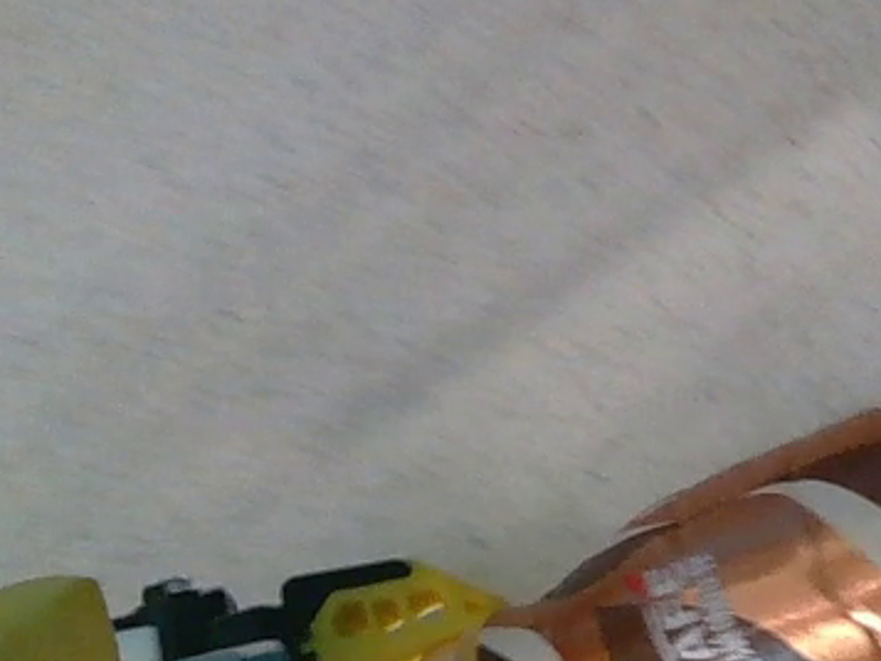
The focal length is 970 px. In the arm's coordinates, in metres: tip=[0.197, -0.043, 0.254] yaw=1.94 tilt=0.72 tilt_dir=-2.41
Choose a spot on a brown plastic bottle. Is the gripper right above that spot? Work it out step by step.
Brown plastic bottle: pixel (825, 561)
Where the gripper would land: (743, 528)
Offset right in the image ~ 0.019 m
Offset up in the image ~ -0.006 m
Image right, in the arm's axes = (cos(yaw), sin(yaw)) = (cos(1.94), sin(1.94)) = (-0.361, 0.933)
Image up, in the arm's axes = (-sin(yaw), cos(yaw)) = (-0.933, -0.361)
Move = offset right * image right + offset up * image up = 0.019 * (-0.361, 0.933) + (-0.006) * (-0.933, -0.361) = (-0.001, 0.020) m
Goal = tip + move = (0.197, -0.043) + (-0.001, 0.020) = (0.196, -0.023) m
Length of the move = sqrt((-0.001)**2 + 0.020**2) = 0.02002 m
Lined up (within 0.02 m)? 0.02002 >= 0.02, so no
